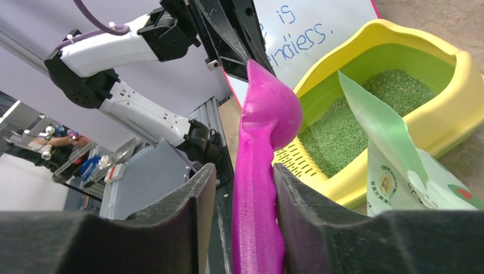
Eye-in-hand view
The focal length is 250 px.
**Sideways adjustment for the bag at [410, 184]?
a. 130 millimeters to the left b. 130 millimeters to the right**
b

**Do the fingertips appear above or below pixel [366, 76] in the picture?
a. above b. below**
b

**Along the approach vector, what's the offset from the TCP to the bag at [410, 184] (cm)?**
1.2 centimeters

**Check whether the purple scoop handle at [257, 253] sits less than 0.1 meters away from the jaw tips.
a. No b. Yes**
b

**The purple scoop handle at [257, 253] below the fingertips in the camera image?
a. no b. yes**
b

